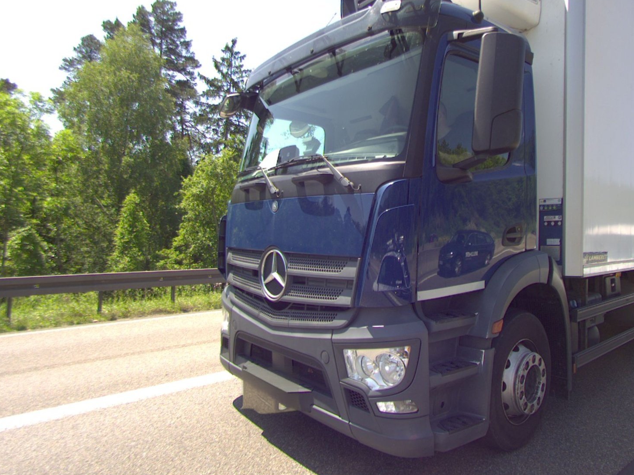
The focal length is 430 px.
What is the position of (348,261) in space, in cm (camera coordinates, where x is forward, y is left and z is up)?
(267, -20, -15)

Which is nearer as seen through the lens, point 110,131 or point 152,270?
point 152,270

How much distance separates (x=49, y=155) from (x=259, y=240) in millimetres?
17875

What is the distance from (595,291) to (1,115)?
19453 mm

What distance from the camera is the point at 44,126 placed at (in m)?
18.3

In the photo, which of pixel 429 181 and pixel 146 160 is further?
pixel 146 160

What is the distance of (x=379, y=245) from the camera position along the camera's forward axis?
2.47 metres

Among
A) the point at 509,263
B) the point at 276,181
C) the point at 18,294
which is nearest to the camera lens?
the point at 509,263

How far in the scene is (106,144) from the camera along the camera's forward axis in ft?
89.4

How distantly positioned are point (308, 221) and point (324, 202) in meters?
0.19

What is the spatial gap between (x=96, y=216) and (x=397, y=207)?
32982mm

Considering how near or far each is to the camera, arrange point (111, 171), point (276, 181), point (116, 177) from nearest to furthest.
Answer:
1. point (276, 181)
2. point (111, 171)
3. point (116, 177)

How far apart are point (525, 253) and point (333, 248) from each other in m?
1.40

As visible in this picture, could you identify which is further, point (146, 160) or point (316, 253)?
point (146, 160)

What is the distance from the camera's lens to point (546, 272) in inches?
119

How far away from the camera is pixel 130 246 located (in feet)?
62.0

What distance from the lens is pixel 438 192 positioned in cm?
249

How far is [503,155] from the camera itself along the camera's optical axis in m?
2.93

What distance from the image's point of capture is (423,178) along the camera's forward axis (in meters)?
2.47

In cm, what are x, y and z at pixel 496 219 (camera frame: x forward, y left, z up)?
(284, -122, 11)

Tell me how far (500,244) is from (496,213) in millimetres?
208

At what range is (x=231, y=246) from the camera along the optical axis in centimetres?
390

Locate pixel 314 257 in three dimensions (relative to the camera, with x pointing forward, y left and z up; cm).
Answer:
(289, 1, -13)
